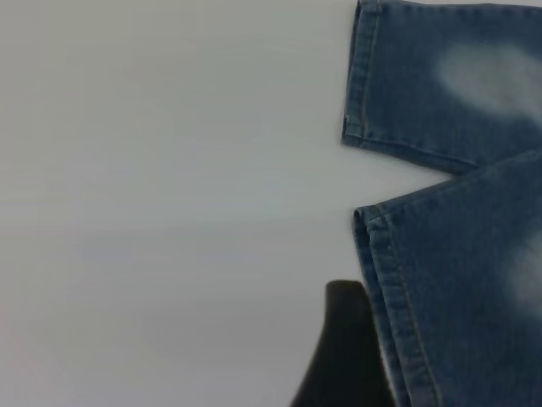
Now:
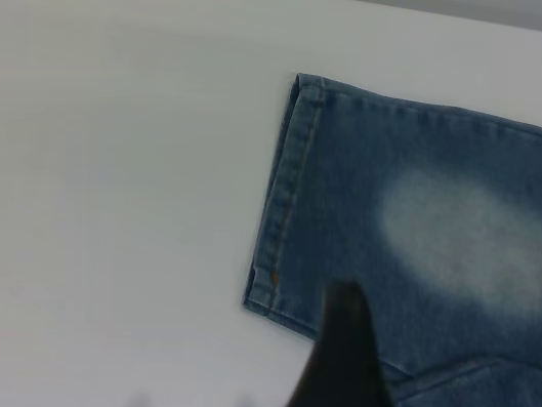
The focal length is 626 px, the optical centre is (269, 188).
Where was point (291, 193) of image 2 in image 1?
[366, 71]
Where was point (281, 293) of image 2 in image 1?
[368, 128]
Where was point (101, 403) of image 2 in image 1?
[251, 198]
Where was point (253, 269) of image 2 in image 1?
[345, 117]
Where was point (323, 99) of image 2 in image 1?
[380, 10]
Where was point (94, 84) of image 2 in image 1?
[213, 25]
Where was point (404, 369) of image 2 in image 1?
[475, 163]
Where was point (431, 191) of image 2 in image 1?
[477, 55]
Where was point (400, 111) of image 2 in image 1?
[441, 9]
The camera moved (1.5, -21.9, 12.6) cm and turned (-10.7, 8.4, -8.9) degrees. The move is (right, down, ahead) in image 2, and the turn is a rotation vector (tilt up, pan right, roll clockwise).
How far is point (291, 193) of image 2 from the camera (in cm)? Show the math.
In image 1: (366, 71)
Lens distortion: small
With the camera's turn undone = (366, 71) rotated by (10.7, -8.4, 8.9) degrees = (303, -43)
Parallax in y = -43 − 193 = -236 px
Pixels from centre = -43 − 188 = -231 px
Depth = (focal length × move down − pixels from centre × move ahead) ÷ parallax = (626 × (-21.9) − (-231) × 12.6) ÷ (-236) = (-13709.4 − (-2910.6)) ÷ (-236) = -10798.8 ÷ (-236) = 45.8 cm
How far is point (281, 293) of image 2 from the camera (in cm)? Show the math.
In image 1: (368, 128)
Lens distortion: small
With the camera's turn undone = (368, 128) rotated by (10.7, -8.4, 8.9) degrees = (295, 18)
Parallax in y = 18 − 293 = -275 px
Pixels from centre = 18 − 188 = -170 px
Depth = (focal length × move down − pixels from centre × move ahead) ÷ parallax = (626 × (-21.9) − (-170) × 12.6) ÷ (-275) = (-13709.4 − (-2142)) ÷ (-275) = -11567.4 ÷ (-275) = 42.1 cm
